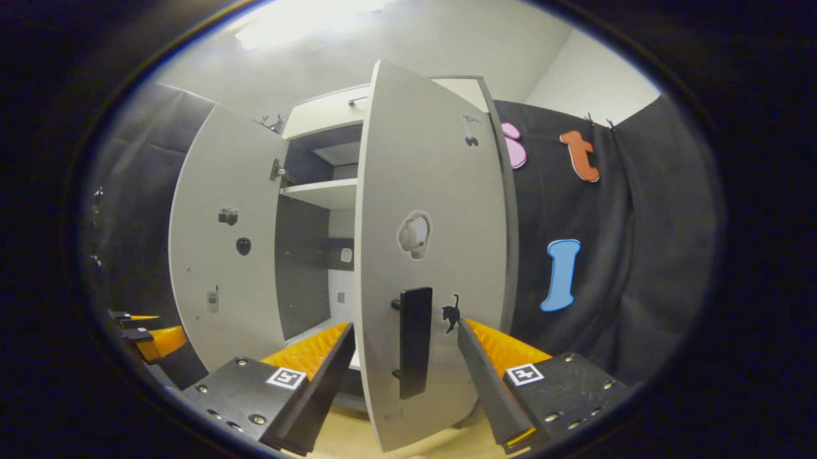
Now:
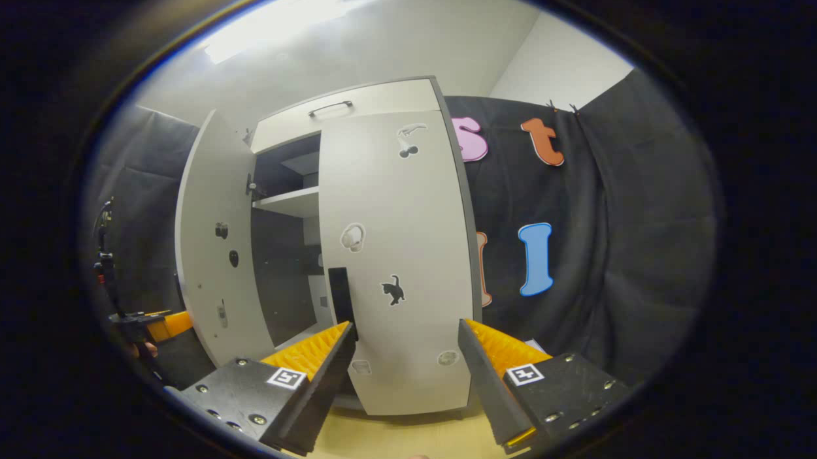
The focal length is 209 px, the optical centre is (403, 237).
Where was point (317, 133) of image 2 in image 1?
[357, 123]
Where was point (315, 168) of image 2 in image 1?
[352, 159]
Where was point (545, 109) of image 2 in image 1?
[583, 122]
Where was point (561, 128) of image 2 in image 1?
[598, 143]
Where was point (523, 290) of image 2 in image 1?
[544, 305]
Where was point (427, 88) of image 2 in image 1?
[475, 88]
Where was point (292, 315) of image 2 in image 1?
[307, 310]
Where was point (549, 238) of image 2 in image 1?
[576, 256]
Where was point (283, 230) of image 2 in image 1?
[309, 221]
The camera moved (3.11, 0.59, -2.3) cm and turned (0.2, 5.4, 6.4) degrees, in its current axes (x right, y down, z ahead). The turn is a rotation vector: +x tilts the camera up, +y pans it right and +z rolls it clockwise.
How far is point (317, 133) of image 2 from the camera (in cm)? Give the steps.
Same point in image 1: (357, 123)
Lens distortion: too large to triangulate
Estimated depth ≈ 40.0 cm
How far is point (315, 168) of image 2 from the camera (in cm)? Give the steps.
Same point in image 1: (352, 159)
Lens distortion: too large to triangulate
Estimated depth ≈ 61.3 cm
